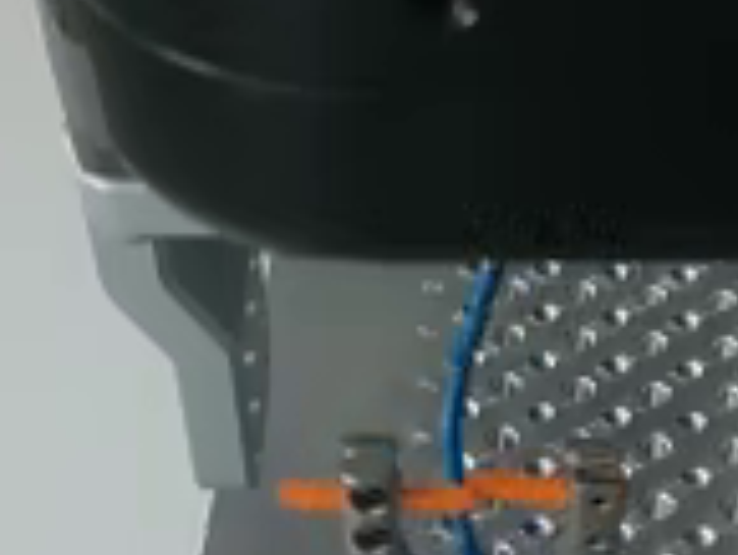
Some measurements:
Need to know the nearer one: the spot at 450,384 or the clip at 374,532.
The nearer one is the clip at 374,532.

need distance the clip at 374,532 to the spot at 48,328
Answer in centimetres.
Close to 128.8 centimetres.

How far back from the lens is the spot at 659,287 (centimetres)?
The depth is 44.5 centimetres.

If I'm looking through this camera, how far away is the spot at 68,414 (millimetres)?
Depth: 1344 millimetres.

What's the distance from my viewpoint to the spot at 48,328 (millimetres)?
That's 1434 millimetres.

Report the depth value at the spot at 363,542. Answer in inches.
7.1 inches from the camera.

